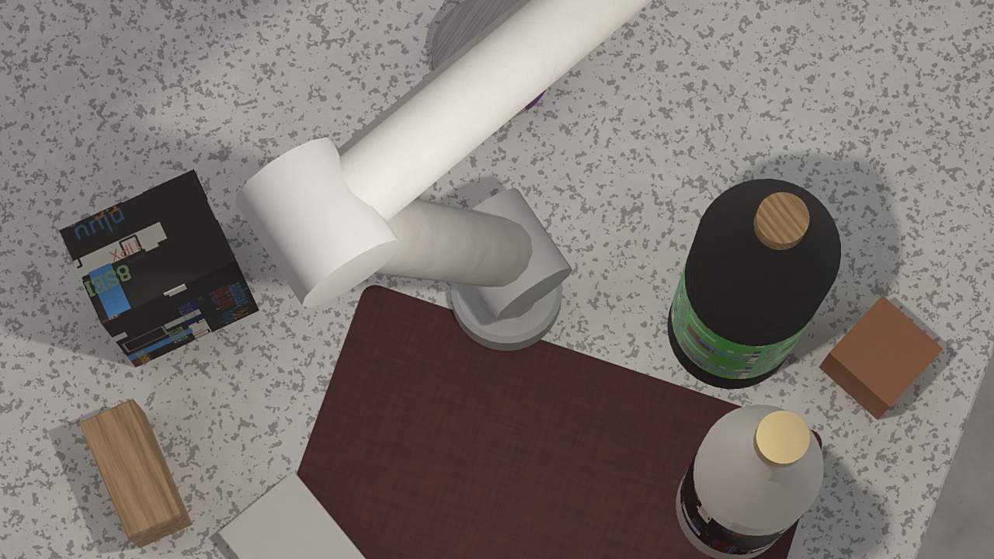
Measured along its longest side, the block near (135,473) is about 0.09 m.
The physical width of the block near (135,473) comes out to 0.04 m.
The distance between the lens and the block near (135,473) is 1.60 m.
